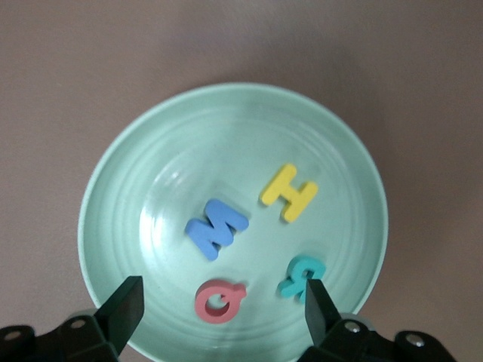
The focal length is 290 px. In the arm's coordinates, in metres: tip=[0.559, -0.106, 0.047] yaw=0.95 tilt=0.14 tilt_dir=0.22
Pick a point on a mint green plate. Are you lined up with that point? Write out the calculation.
Mint green plate: at (215, 141)
Spot straight below the gripper: (222, 259)
Offset right in the image ~ -0.002 m
Offset up in the image ~ 0.083 m
Image right, in the arm's axes = (cos(yaw), sin(yaw)) = (cos(0.95), sin(0.95)) = (0.582, 0.813)
Image up, in the arm's axes = (-sin(yaw), cos(yaw)) = (-0.813, 0.582)
Move = offset right * image right + offset up * image up = -0.002 * (0.582, 0.813) + 0.083 * (-0.813, 0.582) = (-0.069, 0.047) m
Target = tip + move = (0.559, -0.106) + (-0.069, 0.047) = (0.490, -0.059) m
Length of the move = sqrt((-0.069)**2 + 0.047**2) = 0.083 m
Lined up (within 0.02 m)? 0.083 >= 0.02, so no
